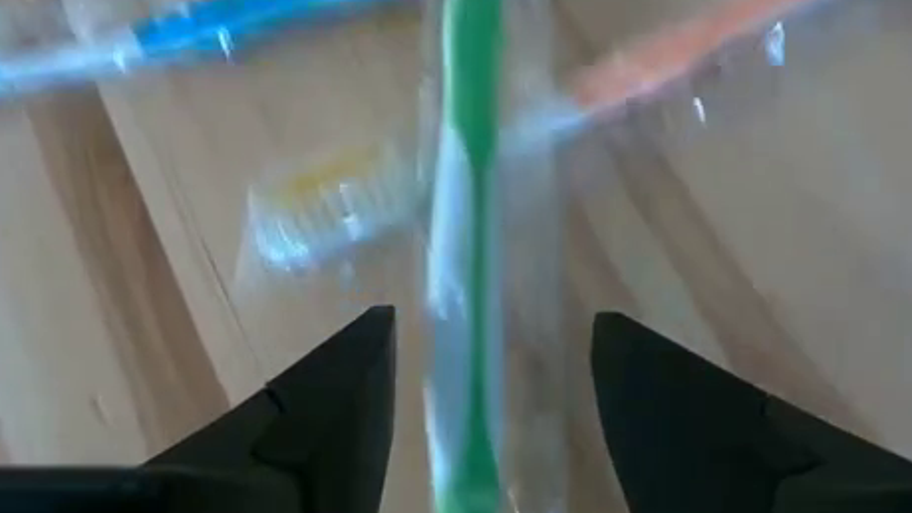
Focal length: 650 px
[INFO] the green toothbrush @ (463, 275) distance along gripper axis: 2.1 centimetres
